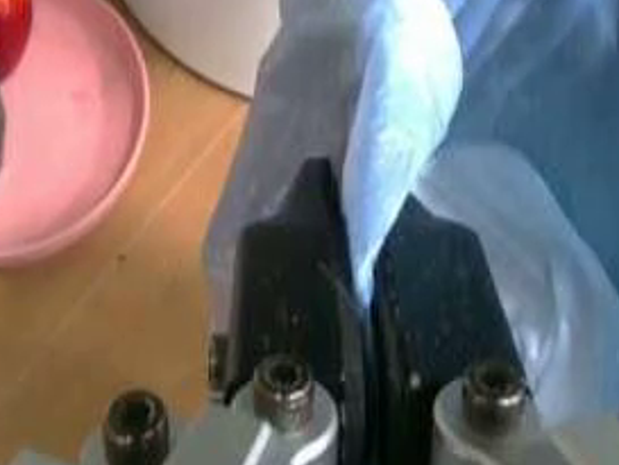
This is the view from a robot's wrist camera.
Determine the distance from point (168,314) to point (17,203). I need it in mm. The distance is about 128 mm.
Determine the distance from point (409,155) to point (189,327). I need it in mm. The distance is about 437 mm.
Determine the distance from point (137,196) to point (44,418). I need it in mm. The distance is about 149 mm.
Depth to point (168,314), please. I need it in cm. Its depth is about 53.0 cm.
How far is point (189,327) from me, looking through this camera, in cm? Looks like 52.9 cm.
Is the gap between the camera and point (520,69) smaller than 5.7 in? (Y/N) N
